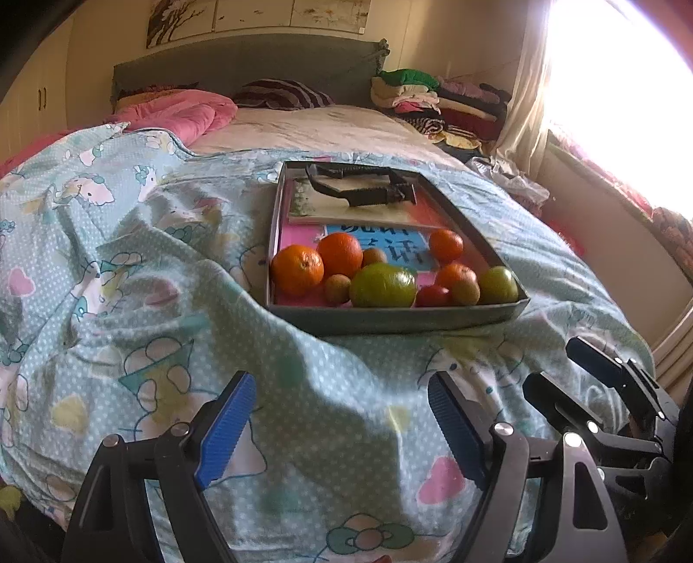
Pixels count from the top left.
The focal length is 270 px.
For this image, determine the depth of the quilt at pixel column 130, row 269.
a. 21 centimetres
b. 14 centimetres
a
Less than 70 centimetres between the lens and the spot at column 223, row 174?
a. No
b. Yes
b
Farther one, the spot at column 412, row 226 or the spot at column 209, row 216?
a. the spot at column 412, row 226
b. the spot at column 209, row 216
a
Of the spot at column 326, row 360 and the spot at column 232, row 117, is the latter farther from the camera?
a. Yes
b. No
a
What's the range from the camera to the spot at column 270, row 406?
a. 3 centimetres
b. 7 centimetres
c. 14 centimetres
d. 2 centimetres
c
